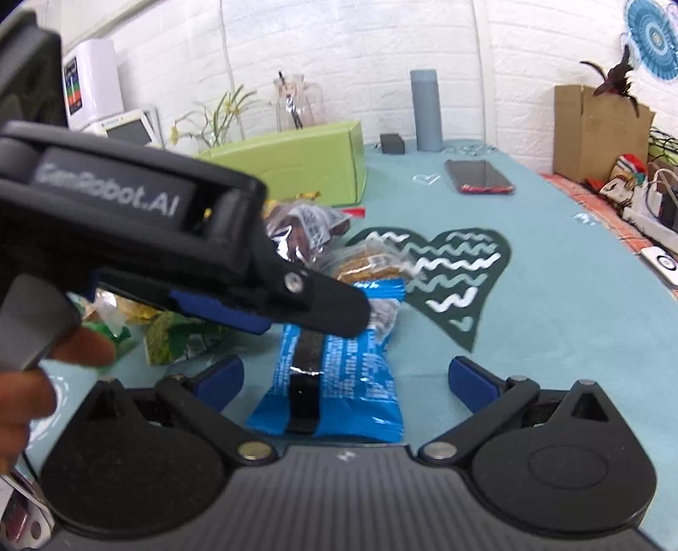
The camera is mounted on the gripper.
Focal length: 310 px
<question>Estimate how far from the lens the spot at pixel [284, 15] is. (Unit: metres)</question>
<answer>0.595 m.</answer>
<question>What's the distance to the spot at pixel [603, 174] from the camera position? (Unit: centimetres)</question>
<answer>56.5 cm.</answer>
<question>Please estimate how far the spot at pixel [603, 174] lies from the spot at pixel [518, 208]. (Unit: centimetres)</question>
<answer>54.0 cm.</answer>
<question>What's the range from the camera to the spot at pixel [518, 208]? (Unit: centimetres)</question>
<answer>31.6 cm.</answer>
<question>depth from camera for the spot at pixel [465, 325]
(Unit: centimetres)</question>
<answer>18.1 cm.</answer>
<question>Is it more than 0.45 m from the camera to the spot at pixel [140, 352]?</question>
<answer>No.</answer>
